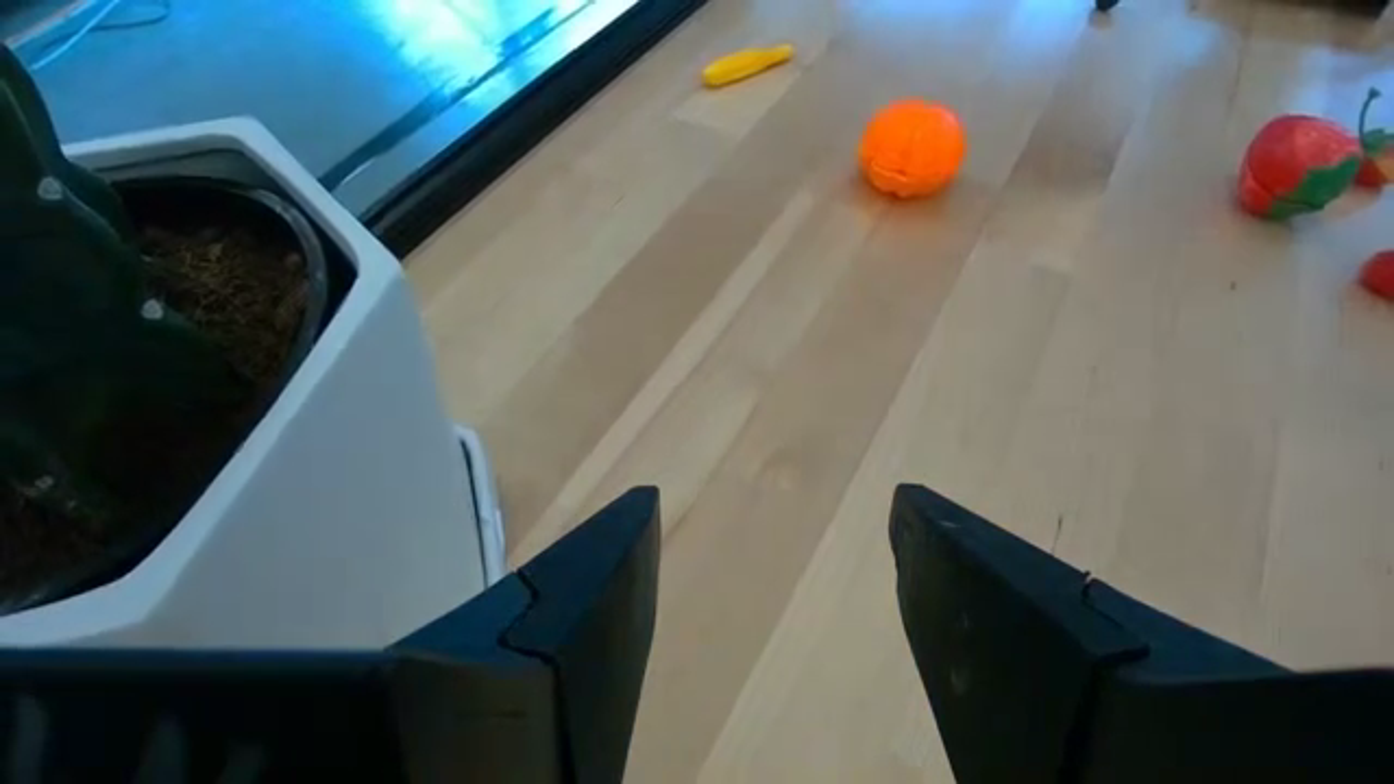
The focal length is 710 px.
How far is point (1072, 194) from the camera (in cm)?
36.4
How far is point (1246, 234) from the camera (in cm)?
34.5
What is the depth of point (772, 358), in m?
0.304
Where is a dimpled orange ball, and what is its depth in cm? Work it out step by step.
Position in the image: (911, 151)
Edge pixels: (864, 132), (959, 164)
Apparent span = √((959 − 864)² + (164 − 132)²) = 100 px
Actual span ≈ 5.0 cm
Distance from the camera = focal length × actual span / apparent span = 710 × 5.0 / 100 = 35.5 cm
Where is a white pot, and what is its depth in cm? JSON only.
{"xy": [327, 547], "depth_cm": 14.1}
